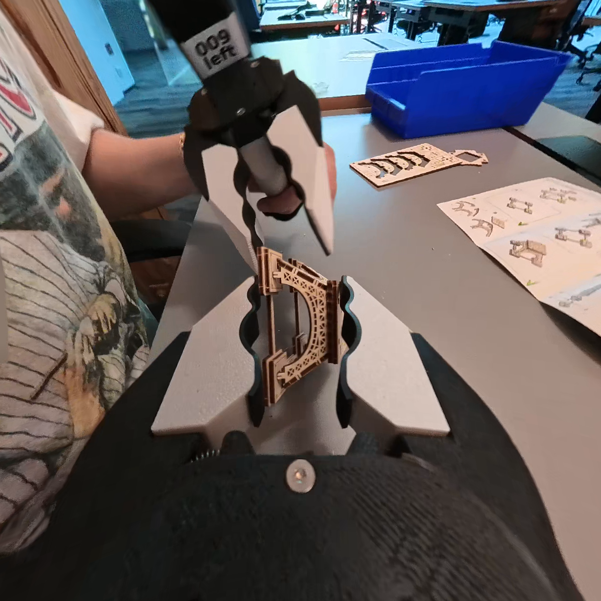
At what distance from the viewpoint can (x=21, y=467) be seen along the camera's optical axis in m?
0.136

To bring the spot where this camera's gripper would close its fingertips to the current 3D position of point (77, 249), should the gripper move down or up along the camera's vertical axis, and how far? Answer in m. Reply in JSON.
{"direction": "up", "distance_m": 0.026}

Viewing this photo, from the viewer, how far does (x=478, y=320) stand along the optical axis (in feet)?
0.758

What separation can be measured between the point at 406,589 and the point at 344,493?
1.4 cm

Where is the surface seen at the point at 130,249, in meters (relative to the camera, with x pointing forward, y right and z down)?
(0.369, -0.248, -0.075)

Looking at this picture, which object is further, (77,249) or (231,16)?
(77,249)

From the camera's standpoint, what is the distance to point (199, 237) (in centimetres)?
32.9

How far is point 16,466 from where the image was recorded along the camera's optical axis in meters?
0.134

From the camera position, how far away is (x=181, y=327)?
24.1 cm

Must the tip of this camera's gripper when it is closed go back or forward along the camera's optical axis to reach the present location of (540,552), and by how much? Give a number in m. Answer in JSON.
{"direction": "back", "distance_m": 0.109}

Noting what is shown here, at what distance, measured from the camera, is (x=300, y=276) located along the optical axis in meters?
0.140

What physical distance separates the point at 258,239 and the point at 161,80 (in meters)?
6.052

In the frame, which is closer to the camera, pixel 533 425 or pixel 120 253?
pixel 533 425

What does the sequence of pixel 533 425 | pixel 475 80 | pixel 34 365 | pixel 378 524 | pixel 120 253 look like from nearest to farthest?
1. pixel 378 524
2. pixel 34 365
3. pixel 533 425
4. pixel 120 253
5. pixel 475 80

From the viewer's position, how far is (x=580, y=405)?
182 mm

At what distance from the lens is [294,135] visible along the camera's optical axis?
0.159m

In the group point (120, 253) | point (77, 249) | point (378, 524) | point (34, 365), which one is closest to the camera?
point (378, 524)

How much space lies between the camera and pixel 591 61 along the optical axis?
3.553m

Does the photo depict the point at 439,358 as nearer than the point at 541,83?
Yes

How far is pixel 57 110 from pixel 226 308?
0.313 metres

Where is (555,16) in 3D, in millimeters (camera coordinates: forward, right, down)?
(2283, 2312, -2569)

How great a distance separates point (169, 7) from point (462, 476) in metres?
0.240

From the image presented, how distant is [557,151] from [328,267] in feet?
1.605

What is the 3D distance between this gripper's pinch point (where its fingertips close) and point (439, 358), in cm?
9.0

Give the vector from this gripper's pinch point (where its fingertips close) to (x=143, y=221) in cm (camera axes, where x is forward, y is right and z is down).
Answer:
(25.8, -25.6, -11.4)

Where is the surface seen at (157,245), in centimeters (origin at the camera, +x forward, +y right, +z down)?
(37.8, -21.4, -8.2)

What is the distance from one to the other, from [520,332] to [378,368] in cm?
22.1
